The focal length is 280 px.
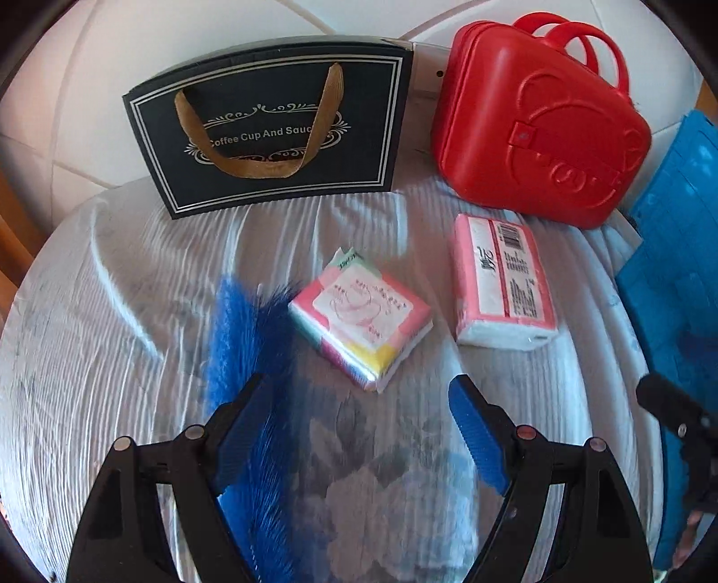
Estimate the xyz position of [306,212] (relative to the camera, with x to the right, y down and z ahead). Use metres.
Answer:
(-0.055, -0.098, 0.283)

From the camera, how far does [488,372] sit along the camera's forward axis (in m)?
0.209

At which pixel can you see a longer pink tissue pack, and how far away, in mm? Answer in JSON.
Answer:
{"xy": [503, 280], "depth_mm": 196}

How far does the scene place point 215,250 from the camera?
253 mm

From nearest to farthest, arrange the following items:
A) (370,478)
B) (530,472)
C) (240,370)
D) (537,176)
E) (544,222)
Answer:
(530,472), (370,478), (240,370), (537,176), (544,222)

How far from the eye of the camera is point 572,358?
0.699ft

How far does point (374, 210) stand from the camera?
29.0 centimetres

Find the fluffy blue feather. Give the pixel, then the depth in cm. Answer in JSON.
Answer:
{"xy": [244, 332], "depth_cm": 20.2}

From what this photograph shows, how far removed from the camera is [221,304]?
0.720 ft

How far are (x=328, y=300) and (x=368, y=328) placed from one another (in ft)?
0.107

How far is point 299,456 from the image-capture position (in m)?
0.171

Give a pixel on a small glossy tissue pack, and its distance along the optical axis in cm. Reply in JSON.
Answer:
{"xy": [363, 318], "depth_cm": 18.0}

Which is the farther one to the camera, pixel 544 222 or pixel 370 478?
pixel 544 222

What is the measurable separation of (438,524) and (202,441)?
7.06 inches

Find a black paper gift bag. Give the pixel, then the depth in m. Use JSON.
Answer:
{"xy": [278, 125], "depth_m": 0.211}

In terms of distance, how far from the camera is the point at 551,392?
20.0 centimetres

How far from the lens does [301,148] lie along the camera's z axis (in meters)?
0.237

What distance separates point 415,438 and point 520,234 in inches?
7.92

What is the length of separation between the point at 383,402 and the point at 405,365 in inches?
1.33

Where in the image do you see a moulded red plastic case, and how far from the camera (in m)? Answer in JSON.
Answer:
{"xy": [538, 134], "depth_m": 0.197}

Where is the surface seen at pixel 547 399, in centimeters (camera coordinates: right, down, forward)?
(17.2, 8.7, 19.7)

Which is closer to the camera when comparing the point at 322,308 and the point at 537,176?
the point at 322,308
